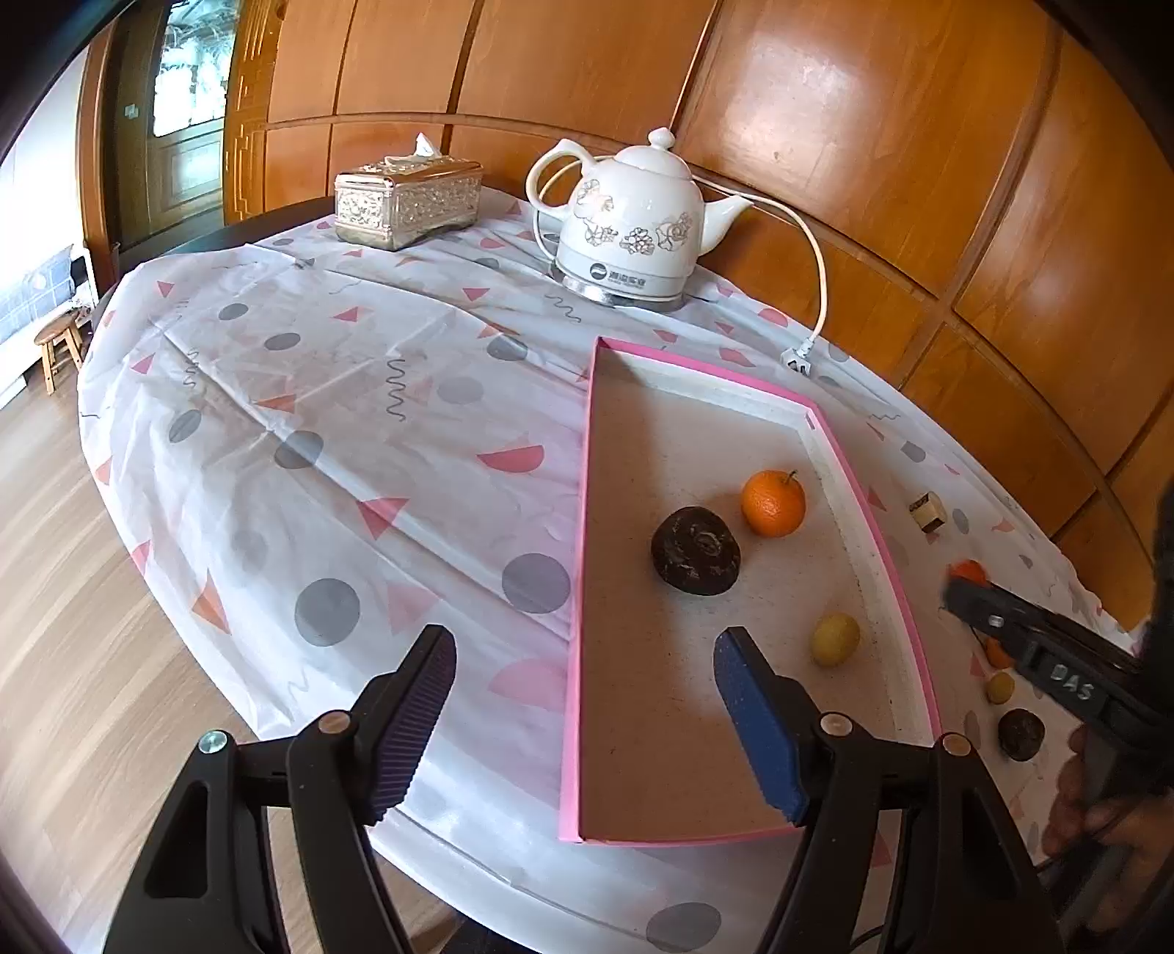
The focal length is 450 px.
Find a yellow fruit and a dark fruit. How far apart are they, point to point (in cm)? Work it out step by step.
Yellow fruit: at (835, 639), depth ≈ 19.0 cm
Dark fruit: at (695, 551), depth ≈ 20.1 cm
Offset in the image plane ≈ 8.5 cm
Depth offset = 20.1 - 19.0 = 1.1 cm
Total distance = √(offset in the image plane² + depth offset²) = √(8.5² + 1.1²) = 8.6 cm
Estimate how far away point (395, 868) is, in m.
0.13
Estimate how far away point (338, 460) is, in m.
0.21
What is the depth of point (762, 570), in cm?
23.4
